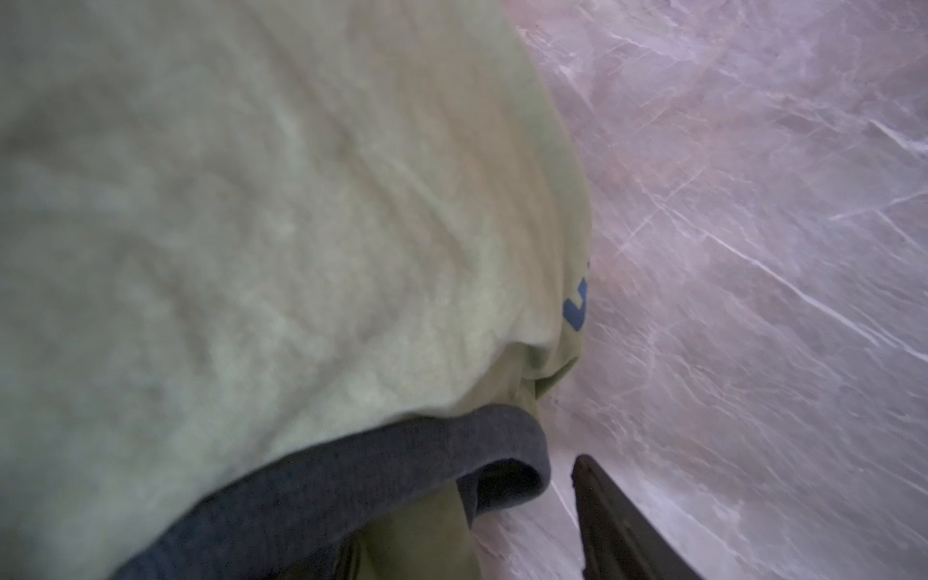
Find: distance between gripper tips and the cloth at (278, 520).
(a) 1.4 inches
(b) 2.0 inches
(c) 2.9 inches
b
